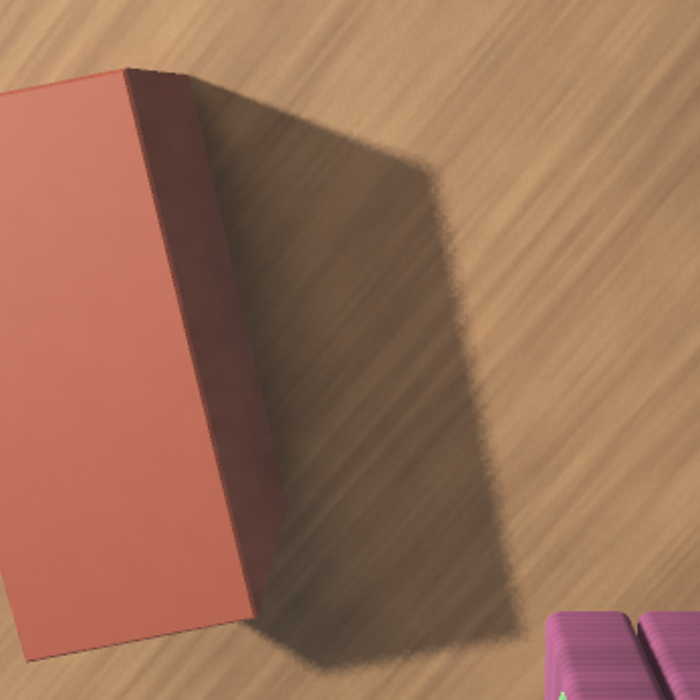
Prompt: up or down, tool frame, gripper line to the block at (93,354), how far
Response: 0.9 in up relative to the gripper axis.

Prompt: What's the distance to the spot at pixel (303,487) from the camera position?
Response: I'd estimate 11.3 in.

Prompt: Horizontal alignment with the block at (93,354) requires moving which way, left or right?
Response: From what I can see, left.

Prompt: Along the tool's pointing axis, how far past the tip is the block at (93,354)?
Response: Roughly 3.2 in.

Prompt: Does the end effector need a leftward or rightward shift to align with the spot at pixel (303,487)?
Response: That's left.

